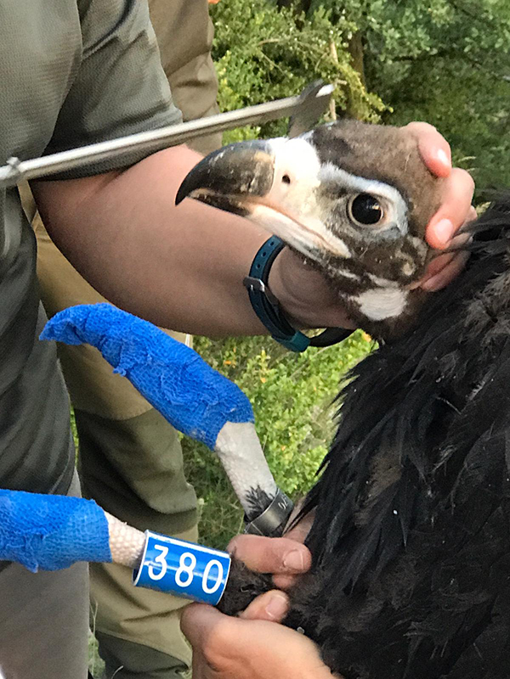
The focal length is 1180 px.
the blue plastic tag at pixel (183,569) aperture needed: 3.1 centimetres
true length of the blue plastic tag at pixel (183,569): 4.9 centimetres
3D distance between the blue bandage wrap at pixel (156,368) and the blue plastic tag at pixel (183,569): 12.1 centimetres
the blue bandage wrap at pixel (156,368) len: 13.0 centimetres
